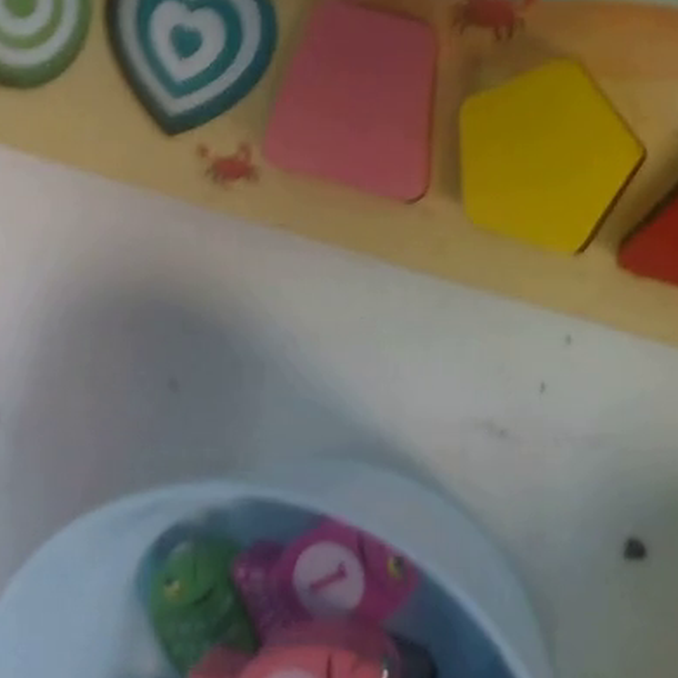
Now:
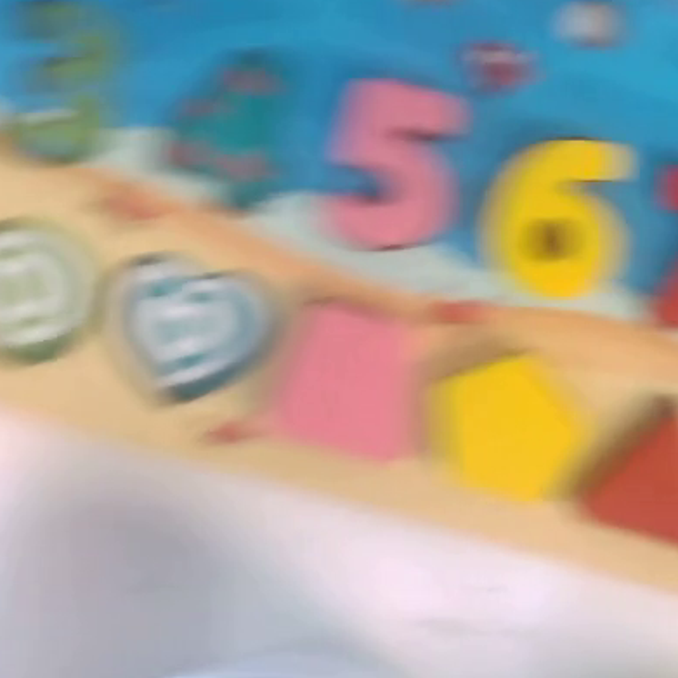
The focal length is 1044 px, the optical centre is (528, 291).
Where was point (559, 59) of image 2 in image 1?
out of view
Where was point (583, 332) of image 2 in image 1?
[650, 31]
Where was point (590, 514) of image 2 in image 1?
[656, 258]
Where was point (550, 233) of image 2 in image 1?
out of view
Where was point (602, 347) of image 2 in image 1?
[674, 51]
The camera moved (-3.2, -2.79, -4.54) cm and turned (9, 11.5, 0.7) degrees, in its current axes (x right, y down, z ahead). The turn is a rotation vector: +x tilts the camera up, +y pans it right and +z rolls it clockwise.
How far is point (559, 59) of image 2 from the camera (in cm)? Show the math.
Same point in image 1: out of view, so can't triangulate
Depth by eye ~ 25.5 cm
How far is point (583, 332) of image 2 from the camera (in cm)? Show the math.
Same point in image 1: (650, 31)
Lens distortion: small
With the camera's turn undone = (650, 31) rotated by (-9, -11.5, -0.7) degrees = (437, 201)
Disparity in x = 437 - 583 = -146 px
Pixels from centre = 437 - 528 = -91 px
Depth = (focal length * move right - pixels from centre * move ahead) / disparity = (1044 * (-3.2) - (-91) * (-4.54)) / (-146) = (-3340.8 - 413.14) / (-146) = -3753.94 / (-146) = 25.7 cm
